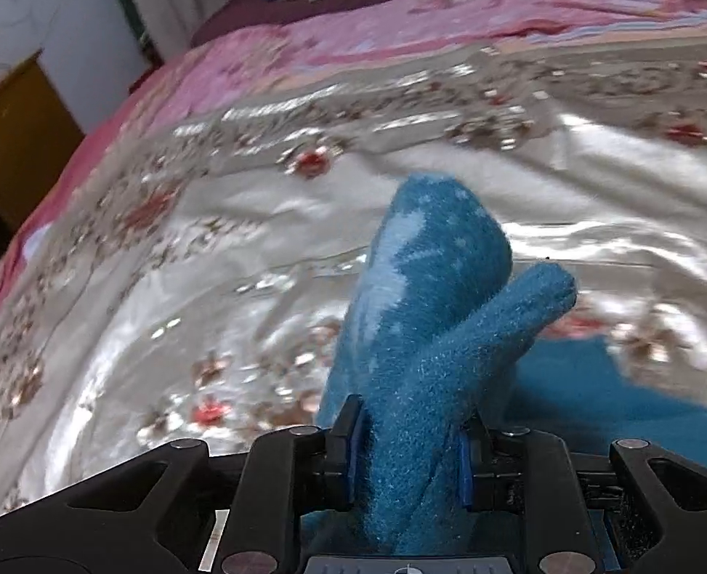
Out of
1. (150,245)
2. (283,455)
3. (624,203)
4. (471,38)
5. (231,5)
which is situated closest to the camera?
(283,455)

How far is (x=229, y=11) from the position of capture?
1780 mm

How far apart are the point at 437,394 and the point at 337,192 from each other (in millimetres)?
471

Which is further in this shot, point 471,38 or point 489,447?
point 471,38

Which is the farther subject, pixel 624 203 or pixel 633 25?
pixel 633 25

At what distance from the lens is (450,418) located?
0.11 metres

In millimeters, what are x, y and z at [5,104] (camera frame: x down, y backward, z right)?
(-473, -1177, -948)

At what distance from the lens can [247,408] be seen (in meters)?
0.43

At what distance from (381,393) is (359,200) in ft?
1.44

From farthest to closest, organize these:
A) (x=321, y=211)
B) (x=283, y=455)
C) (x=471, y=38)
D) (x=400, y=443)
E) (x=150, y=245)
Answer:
(x=471, y=38) → (x=150, y=245) → (x=321, y=211) → (x=400, y=443) → (x=283, y=455)

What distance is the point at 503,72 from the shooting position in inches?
23.15

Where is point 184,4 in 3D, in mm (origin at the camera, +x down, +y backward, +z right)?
(-1122, -1900, -705)

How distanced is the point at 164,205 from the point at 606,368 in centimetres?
59.9

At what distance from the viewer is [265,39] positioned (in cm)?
106.1

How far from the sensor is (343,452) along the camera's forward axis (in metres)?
0.10

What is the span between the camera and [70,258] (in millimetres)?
725

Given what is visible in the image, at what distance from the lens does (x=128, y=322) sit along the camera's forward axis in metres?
0.54

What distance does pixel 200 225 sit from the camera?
0.61 meters

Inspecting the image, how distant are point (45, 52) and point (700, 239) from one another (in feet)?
7.26

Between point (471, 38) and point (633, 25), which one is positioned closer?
point (633, 25)

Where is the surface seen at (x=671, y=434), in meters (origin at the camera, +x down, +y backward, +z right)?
(0.089, -0.271, 0.184)

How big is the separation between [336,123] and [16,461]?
0.55 metres

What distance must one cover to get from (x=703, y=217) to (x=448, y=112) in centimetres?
31.3
